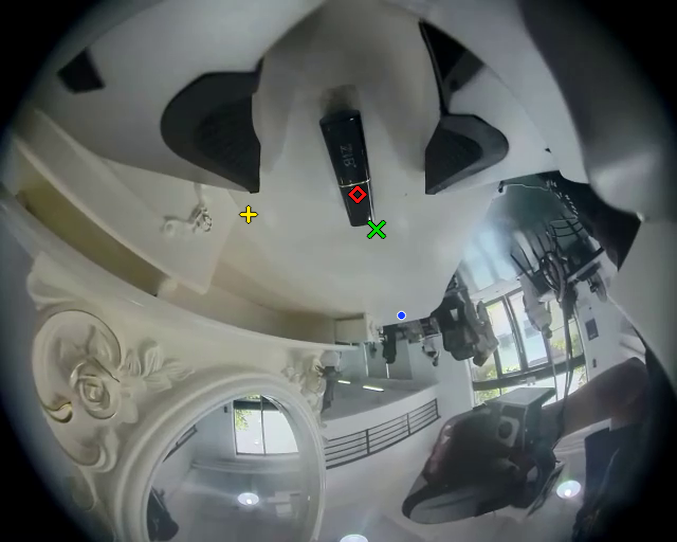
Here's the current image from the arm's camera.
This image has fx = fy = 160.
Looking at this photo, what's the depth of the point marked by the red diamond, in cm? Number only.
10.5
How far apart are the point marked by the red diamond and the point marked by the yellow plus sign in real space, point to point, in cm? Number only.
9.5
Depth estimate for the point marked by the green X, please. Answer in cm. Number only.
15.3
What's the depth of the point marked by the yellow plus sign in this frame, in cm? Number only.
12.5
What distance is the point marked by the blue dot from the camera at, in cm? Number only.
52.0
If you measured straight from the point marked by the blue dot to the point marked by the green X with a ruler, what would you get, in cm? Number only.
45.2
